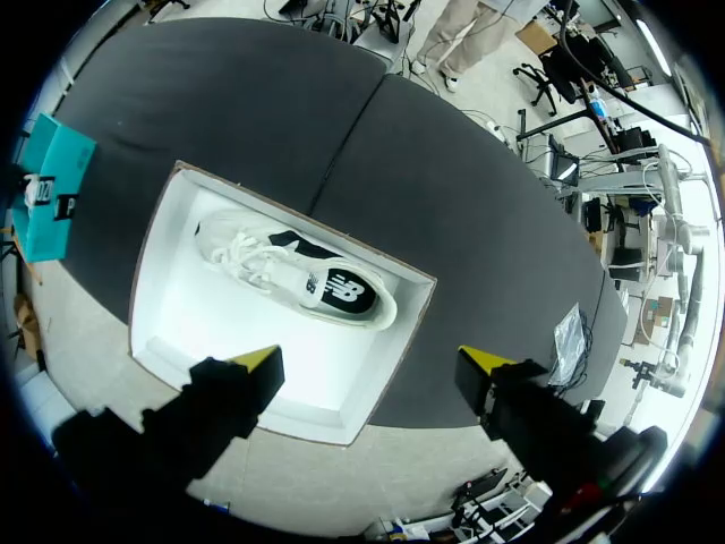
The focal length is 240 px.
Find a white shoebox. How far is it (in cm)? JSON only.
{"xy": [193, 314], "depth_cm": 30.9}
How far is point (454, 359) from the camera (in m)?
0.453
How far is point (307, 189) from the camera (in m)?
0.352
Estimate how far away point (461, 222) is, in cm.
42.9
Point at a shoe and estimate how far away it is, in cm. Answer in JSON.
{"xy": [257, 249], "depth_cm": 25.9}
